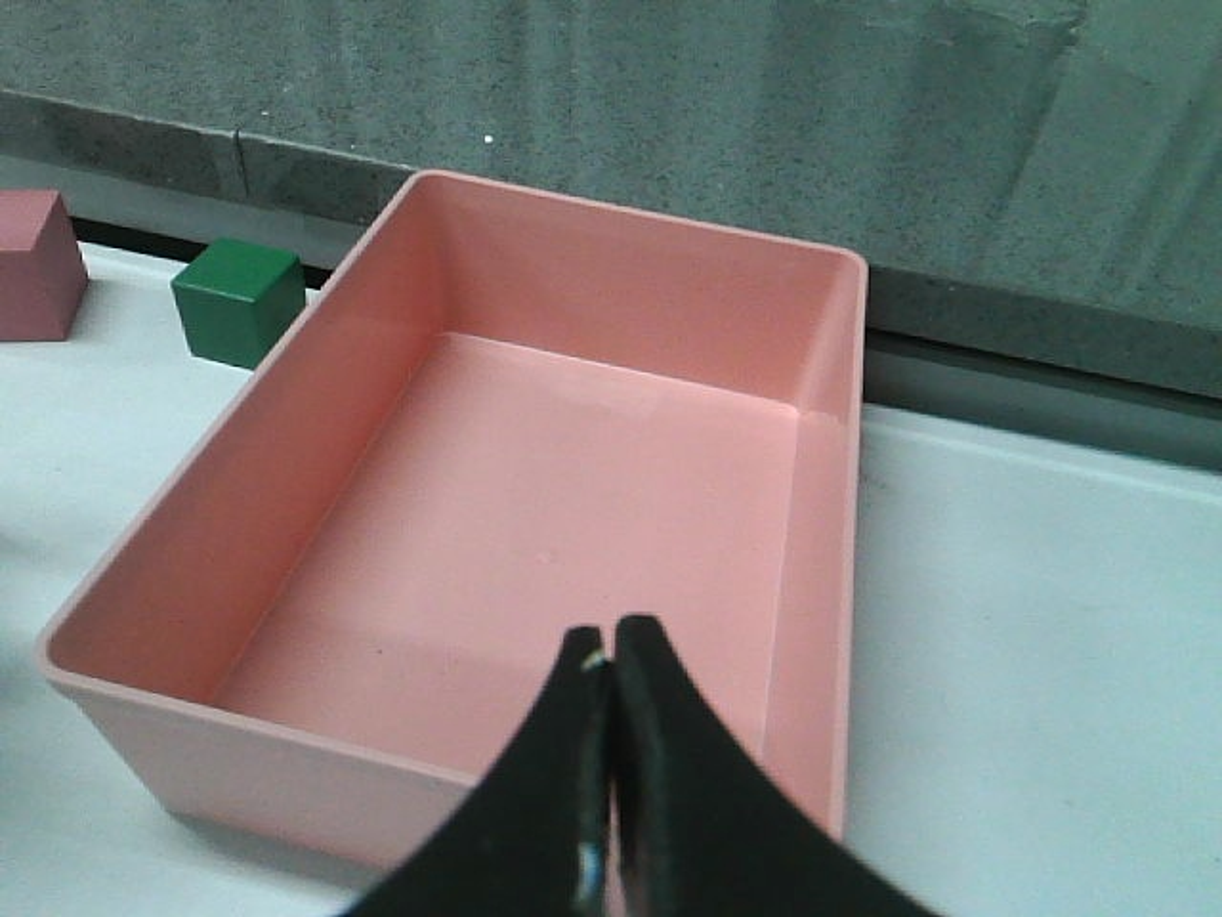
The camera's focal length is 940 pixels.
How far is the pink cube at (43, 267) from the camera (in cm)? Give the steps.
True size ~ 8.2 cm
Edges: (43, 190), (43, 339)
Apparent size = 339 - 190 = 149 px
Depth = focal length * true size / apparent size = 940 * 8.2 / 149 = 51.7 cm
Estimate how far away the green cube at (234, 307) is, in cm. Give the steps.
True size ~ 6.8 cm
Edges: (222, 362), (249, 243)
Apparent size = sqrt((249 - 222)**2 + (362 - 243)**2) = 122 px
Depth = focal length * true size / apparent size = 940 * 6.8 / 122 = 52.4 cm
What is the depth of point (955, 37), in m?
0.756
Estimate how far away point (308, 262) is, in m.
0.577
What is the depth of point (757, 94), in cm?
63.6
